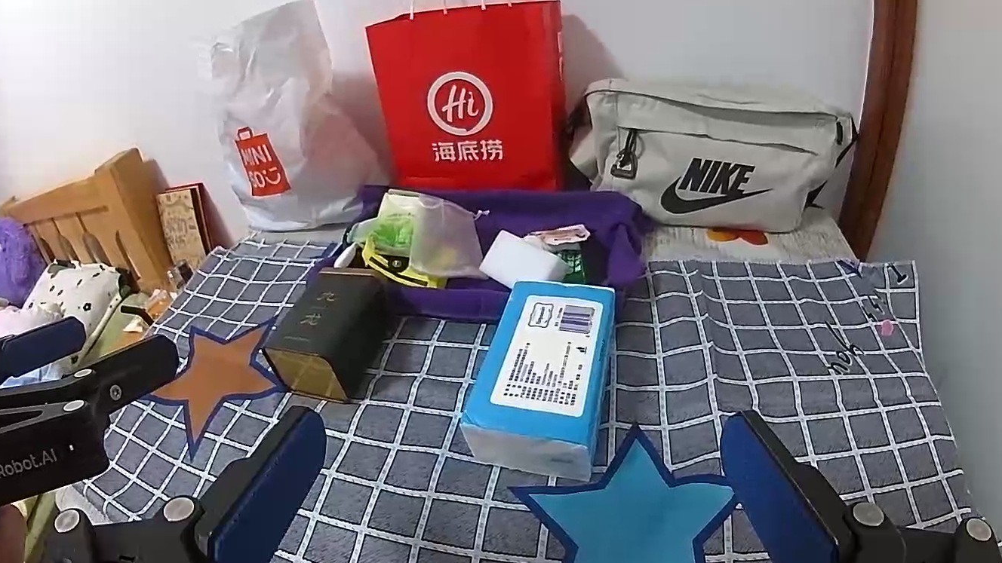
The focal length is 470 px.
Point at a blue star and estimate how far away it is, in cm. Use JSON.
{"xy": [634, 531], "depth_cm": 27.4}
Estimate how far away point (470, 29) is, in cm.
49.1
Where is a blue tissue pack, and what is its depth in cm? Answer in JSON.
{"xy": [533, 405], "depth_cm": 30.6}
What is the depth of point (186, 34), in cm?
62.5
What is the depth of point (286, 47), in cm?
46.4
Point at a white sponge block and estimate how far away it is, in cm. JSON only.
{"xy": [512, 259], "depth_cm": 46.8}
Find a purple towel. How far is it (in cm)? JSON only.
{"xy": [617, 222], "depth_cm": 52.4}
